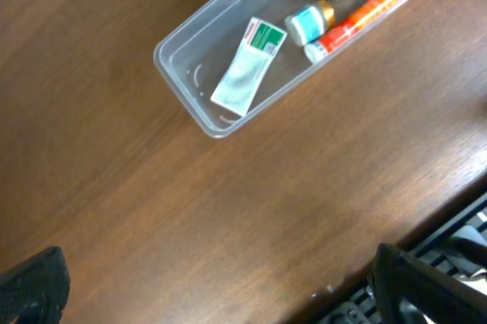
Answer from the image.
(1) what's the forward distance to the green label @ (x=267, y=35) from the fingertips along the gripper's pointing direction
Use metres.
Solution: ~0.360 m.
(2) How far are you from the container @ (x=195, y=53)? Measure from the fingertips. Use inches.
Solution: ~14.6 in.
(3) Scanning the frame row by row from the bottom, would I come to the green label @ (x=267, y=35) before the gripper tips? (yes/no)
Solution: No.
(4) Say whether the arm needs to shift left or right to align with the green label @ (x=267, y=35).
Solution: Right.
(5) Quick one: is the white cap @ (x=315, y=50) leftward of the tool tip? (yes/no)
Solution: No.
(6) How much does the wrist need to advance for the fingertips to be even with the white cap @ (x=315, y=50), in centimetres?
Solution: ~34.1 cm.
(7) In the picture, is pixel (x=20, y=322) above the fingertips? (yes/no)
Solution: No.
